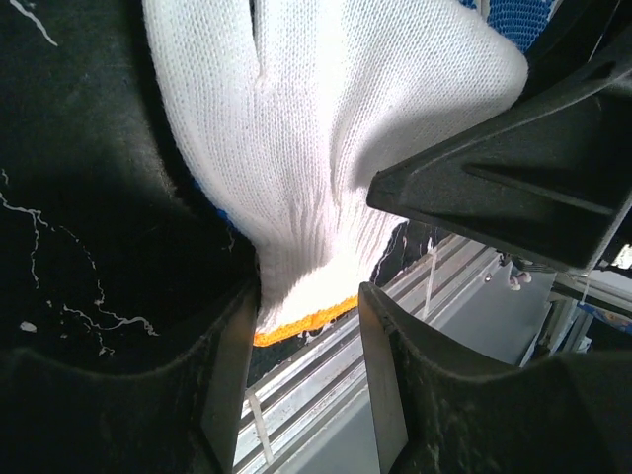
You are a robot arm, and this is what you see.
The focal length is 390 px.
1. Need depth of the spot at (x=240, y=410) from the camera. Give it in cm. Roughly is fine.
12 centimetres
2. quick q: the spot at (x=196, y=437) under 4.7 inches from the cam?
Yes
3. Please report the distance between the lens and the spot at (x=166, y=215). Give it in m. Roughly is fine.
0.12 metres
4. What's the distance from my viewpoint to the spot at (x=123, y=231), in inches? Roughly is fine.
4 inches
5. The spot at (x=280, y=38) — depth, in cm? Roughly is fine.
11 centimetres
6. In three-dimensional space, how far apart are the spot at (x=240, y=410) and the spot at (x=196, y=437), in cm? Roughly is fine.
5 centimetres
